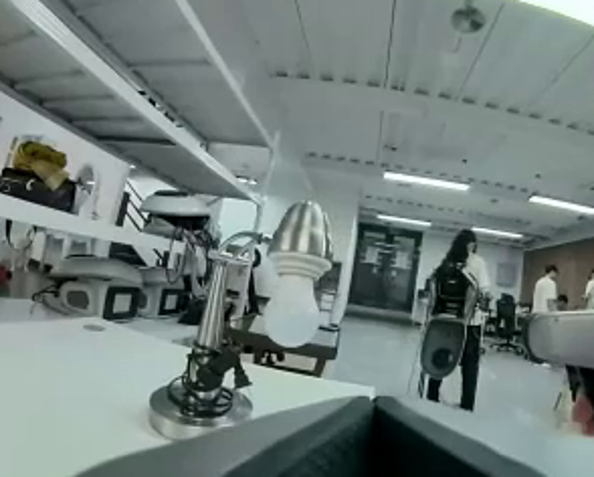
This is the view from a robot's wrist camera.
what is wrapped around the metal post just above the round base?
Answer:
a dark cord
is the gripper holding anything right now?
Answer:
no, it doesn't look like it's holding anything.
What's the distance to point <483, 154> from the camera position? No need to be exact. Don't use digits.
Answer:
three hundred thirty centimetres
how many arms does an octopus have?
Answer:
eight
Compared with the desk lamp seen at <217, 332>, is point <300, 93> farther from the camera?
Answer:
yes
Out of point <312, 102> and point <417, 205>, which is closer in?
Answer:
point <312, 102>
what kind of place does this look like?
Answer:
a workshop or lab-like room
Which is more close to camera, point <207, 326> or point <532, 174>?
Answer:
point <207, 326>
